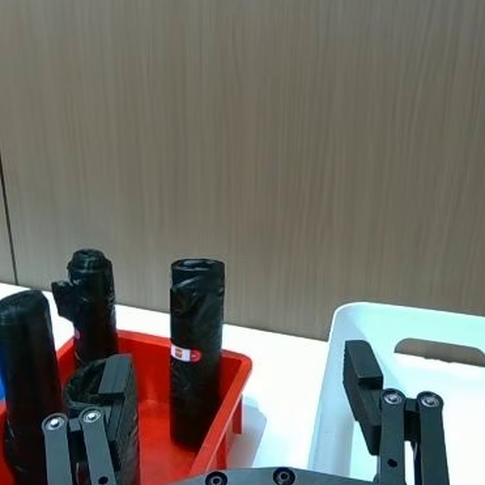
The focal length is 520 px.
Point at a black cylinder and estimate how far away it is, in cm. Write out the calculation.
Location: (196, 293)
Edge pixels: (197, 259), (197, 446)
Size in pixels = 446 - 259 = 187 px
True size ≈ 16.3 cm
Depth = focal length · true size / size in pixels = 520 · 16.3 / 187 = 45.3 cm
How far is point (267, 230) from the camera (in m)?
0.596
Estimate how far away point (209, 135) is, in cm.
58.4
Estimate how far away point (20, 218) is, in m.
0.704
